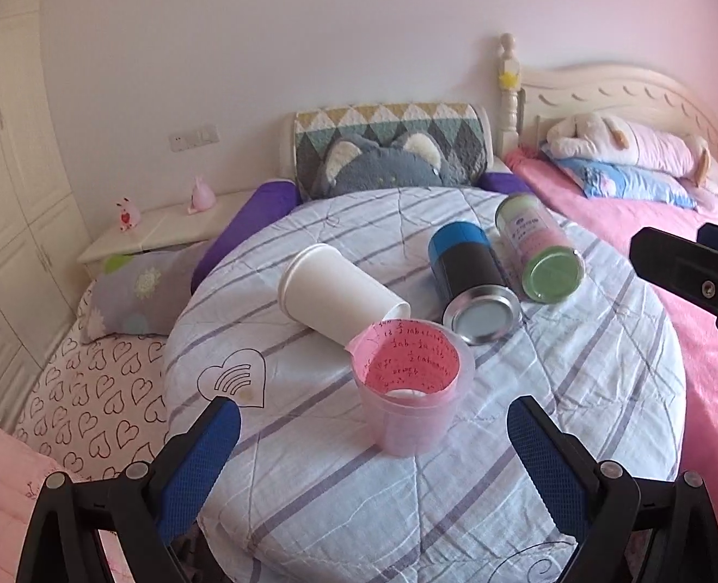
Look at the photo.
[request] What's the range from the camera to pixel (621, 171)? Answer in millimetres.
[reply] About 893 millimetres
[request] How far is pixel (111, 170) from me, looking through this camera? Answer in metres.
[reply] About 1.316 metres
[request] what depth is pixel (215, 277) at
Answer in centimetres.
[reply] About 39.9 centimetres
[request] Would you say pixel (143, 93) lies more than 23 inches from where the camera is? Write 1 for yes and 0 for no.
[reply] 1
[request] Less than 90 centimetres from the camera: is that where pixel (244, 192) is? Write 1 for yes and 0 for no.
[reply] 0
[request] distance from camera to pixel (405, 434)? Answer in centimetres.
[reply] About 18.2 centimetres
